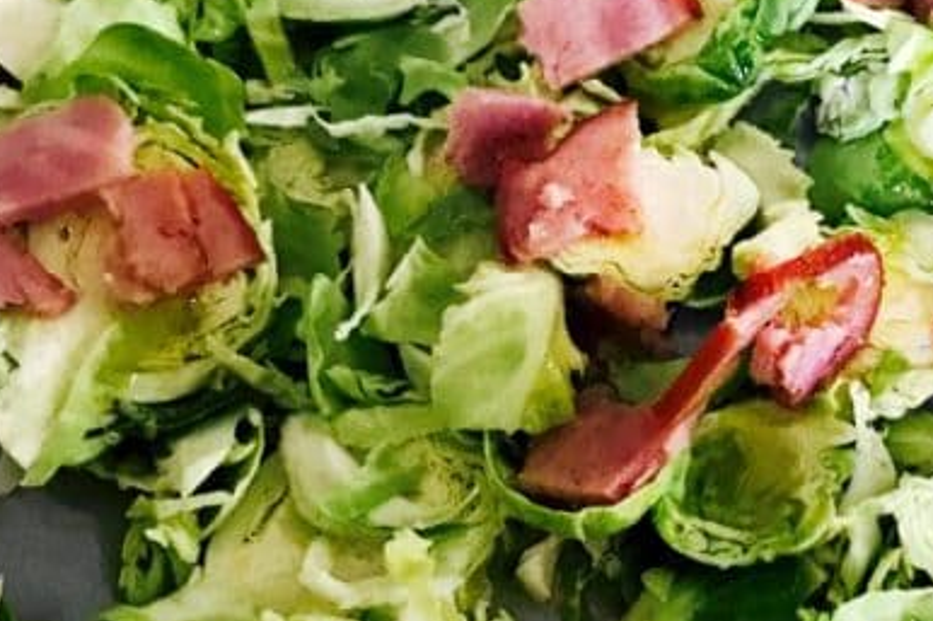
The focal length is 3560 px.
Relative to the camera, the surface at <1, 455> sits at a depth of 42.6 cm.
The green leaf at <153, 78> lies at roughly 43.7 cm from the camera.
Seen from the camera, the surface at <204, 102> lies at a depth of 43.6 cm.
By my estimate, the surface at <895, 47> is 43.9 cm from the camera.
The picture puts the surface at <177, 593> at a depth of 41.3 cm.
Going straight from the green leaf at <153, 78> to the surface at <1, 455> covers 4.9 cm.
